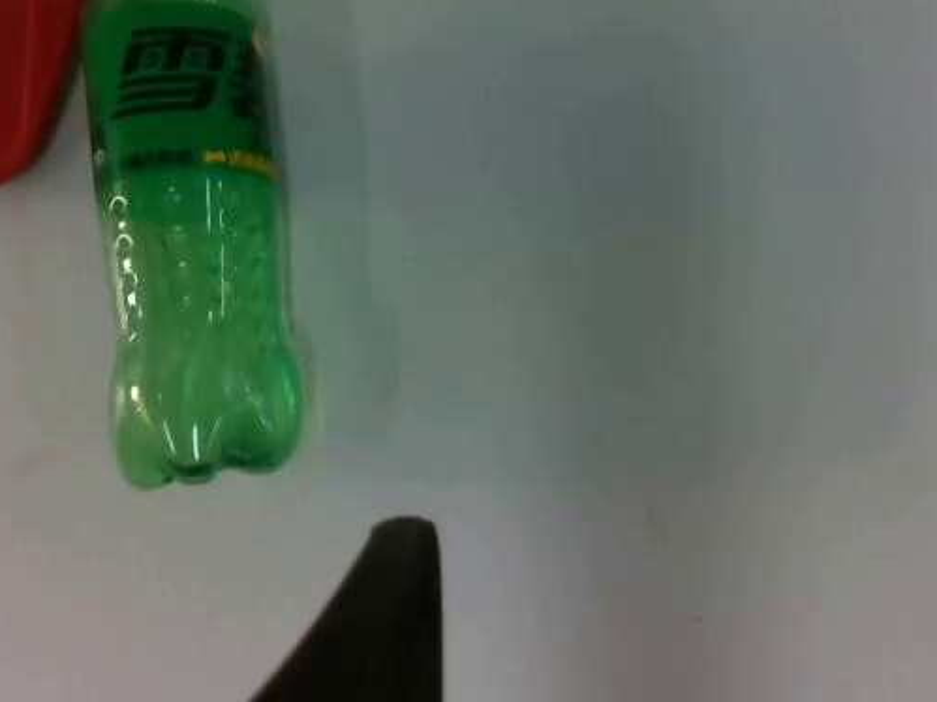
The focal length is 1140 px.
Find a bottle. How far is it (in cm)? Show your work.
Location: (205, 378)
Edges: (92, 155), (271, 138)
Apparent span = √((271 - 92)² + (155 - 138)²) = 180 px
True span ≈ 6.0 cm
Distance = focal length × true span / apparent span = 1140 × 6.0 / 180 = 38.0 cm
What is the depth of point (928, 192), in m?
0.42
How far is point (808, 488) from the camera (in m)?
0.40
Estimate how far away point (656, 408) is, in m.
0.41
